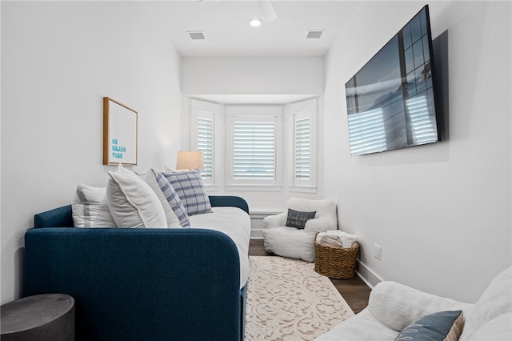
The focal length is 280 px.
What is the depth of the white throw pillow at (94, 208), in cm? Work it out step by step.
Edges: (73, 225), (116, 225)
Physical size ≈ 22.8 cm
Size in pixels = 116 − 73 = 43 px
Depth = focal length × physical size / size in pixels = 280 × 22.8 / 43 = 148.5 cm
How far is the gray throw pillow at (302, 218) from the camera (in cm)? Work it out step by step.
Edges: (286, 215), (314, 217)
Physical size ≈ 36.5 cm
Size in pixels = √((314 − 286)² + (217 − 215)²) = 28 px
Depth = focal length × physical size / size in pixels = 280 × 36.5 / 28 = 365.0 cm
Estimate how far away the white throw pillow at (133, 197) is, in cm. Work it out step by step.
Edges: (120, 166), (151, 228)
Physical size ≈ 33.9 cm
Size in pixels = √((151 − 120)² + (228 − 166)²) = 69 px
Depth = focal length × physical size / size in pixels = 280 × 33.9 / 69 = 137.6 cm
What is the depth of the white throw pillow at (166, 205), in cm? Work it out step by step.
Edges: (146, 171), (175, 228)
Physical size ≈ 43.4 cm
Size in pixels = √((175 − 146)² + (228 − 171)²) = 64 px
Depth = focal length × physical size / size in pixels = 280 × 43.4 / 64 = 189.9 cm
